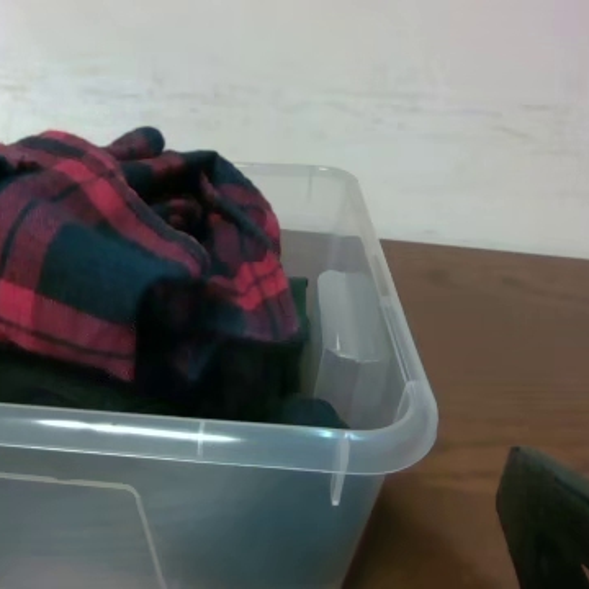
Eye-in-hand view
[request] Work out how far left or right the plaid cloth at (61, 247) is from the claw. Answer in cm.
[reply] Looks like 5.4 cm left.
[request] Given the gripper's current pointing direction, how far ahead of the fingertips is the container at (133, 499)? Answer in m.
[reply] Around 0.069 m forward.
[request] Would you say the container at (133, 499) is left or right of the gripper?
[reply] Left, I think.
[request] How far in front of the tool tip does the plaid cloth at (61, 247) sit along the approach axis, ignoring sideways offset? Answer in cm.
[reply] About 8.2 cm, forward only.
